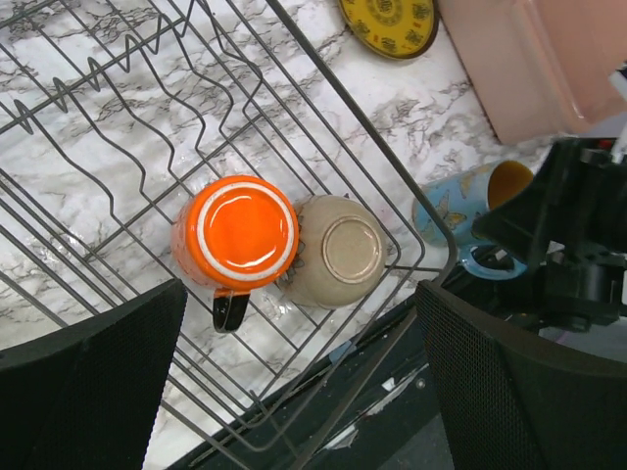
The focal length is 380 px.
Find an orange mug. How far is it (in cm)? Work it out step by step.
Pixel: (236, 232)
Edge pixels: (184, 206), (272, 281)
Span in pixels = √((272 - 184)² + (281 - 206)²) = 116 px
Physical span ≈ 8.0 cm
Depth = focal length · physical span / span in pixels = 380 · 8.0 / 116 = 26.2 cm
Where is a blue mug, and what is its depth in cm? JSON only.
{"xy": [462, 196], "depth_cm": 39.1}
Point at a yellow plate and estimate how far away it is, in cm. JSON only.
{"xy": [397, 28], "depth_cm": 47.7}
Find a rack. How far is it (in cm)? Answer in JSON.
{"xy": [135, 102], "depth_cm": 34.7}
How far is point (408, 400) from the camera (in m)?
0.442
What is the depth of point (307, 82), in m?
0.422
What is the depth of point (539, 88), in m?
0.444
